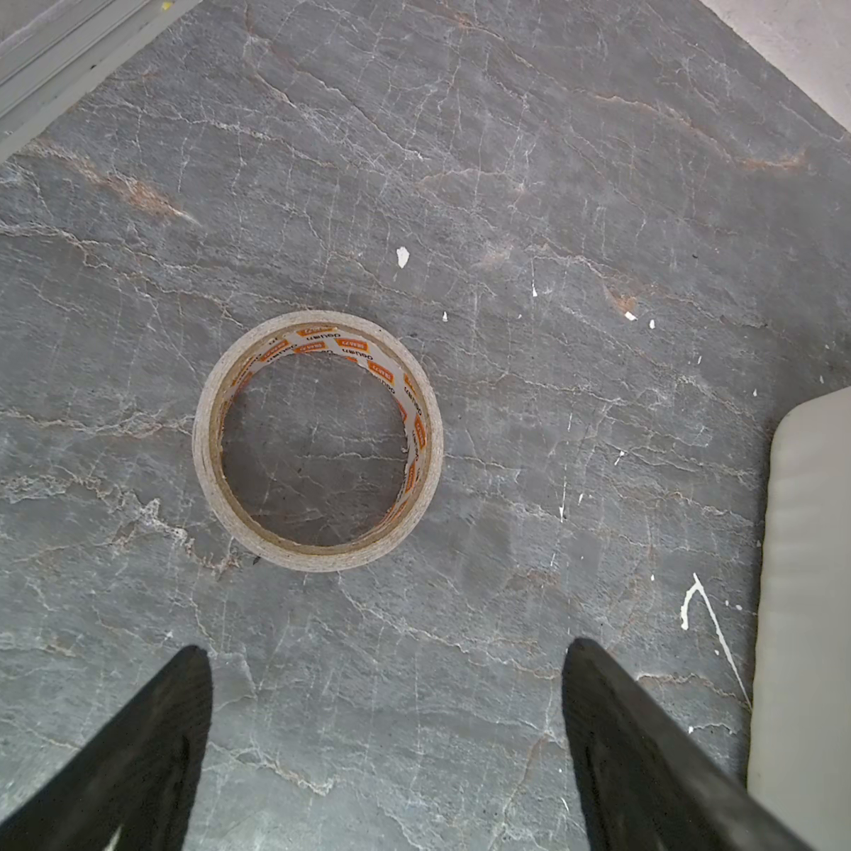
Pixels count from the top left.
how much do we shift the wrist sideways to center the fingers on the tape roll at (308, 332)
3.2 cm left
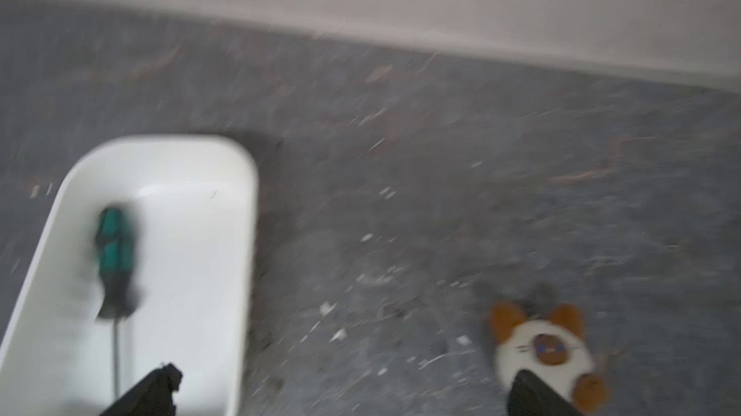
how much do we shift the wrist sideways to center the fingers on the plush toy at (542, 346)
15.0 cm right
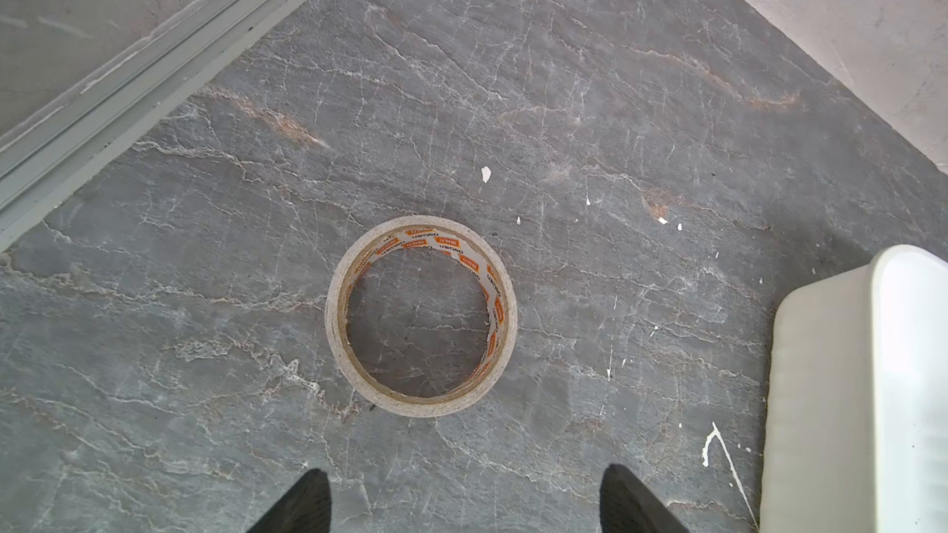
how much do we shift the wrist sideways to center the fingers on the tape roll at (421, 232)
2.3 cm left
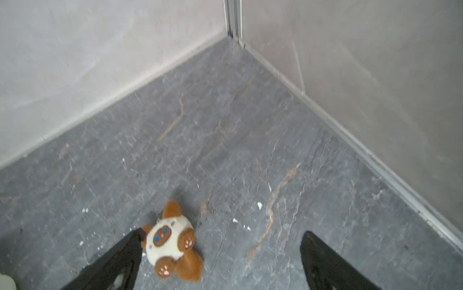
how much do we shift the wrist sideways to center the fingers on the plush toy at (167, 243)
8.6 cm left
